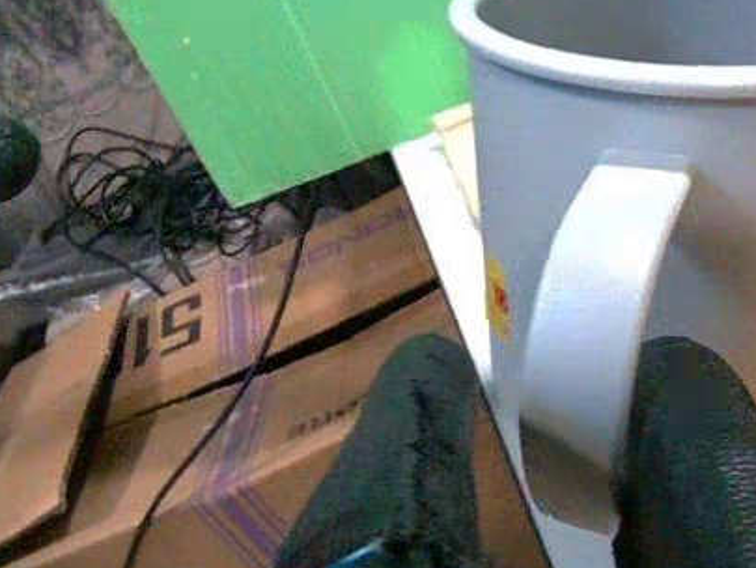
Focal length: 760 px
Width across the handle located at x=598, y=277, please. 12 millimetres
How far off is the mug located at x=719, y=122 from whoever took this picture? 97 millimetres
